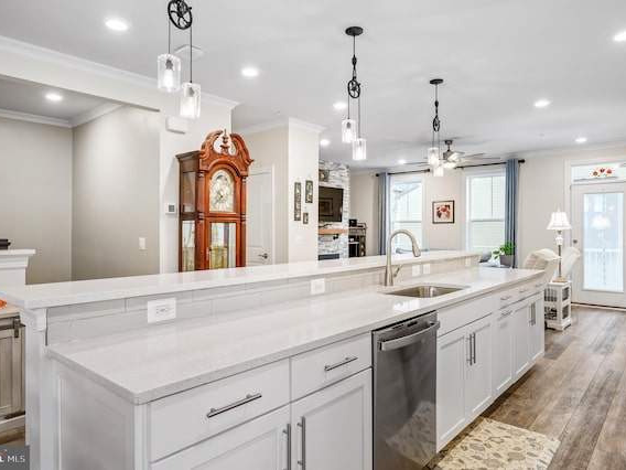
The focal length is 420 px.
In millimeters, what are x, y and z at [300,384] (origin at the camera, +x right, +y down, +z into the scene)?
(-43, 506, 1435)

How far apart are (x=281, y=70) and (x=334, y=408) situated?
2.99 m

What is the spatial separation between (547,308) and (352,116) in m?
3.47

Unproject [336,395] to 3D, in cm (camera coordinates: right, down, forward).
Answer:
(9, 60, 158)

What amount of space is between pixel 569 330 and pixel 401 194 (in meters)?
4.87

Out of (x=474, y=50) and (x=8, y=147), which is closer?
(x=474, y=50)

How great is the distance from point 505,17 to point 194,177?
2740 millimetres

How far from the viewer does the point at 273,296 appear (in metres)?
2.15

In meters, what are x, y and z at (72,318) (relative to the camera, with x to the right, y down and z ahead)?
(-0.83, 0.29, 1.45)

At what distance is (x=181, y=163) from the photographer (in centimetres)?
408

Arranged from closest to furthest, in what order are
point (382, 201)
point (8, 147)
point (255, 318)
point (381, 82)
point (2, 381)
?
point (255, 318) < point (2, 381) < point (381, 82) < point (8, 147) < point (382, 201)

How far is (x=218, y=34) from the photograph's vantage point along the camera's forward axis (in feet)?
9.83

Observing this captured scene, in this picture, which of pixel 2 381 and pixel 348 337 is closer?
pixel 348 337

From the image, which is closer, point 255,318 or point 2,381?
point 255,318

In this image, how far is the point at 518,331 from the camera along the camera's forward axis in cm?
328

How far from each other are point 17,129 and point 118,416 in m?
5.50

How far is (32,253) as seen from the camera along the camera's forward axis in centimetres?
301

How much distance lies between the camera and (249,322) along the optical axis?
1.76 meters

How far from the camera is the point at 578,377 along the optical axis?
3.65 metres

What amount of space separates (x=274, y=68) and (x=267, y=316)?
99.7 inches

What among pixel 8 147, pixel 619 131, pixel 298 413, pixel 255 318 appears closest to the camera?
pixel 298 413

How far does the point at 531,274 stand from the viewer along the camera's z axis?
3677mm

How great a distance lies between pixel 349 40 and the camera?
3.10 m
